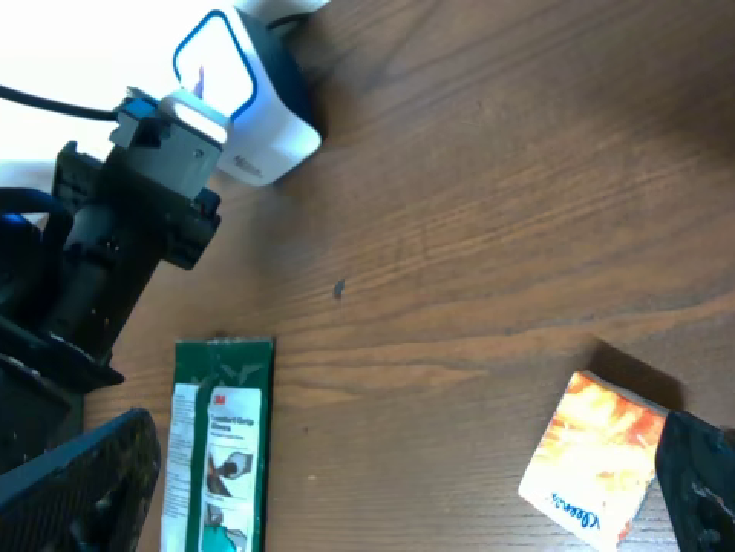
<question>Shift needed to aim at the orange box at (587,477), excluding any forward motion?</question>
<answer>Correction is 90mm to the right and 118mm down.</answer>
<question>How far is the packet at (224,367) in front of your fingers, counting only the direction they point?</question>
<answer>296mm.</answer>
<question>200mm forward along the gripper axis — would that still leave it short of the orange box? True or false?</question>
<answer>False.</answer>
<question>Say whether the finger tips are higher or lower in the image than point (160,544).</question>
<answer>The finger tips are higher in the image.</answer>
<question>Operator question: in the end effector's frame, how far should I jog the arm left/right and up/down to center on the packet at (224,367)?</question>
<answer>Go 160mm to the left and 188mm down.</answer>
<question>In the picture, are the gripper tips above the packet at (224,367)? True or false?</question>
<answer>False.</answer>
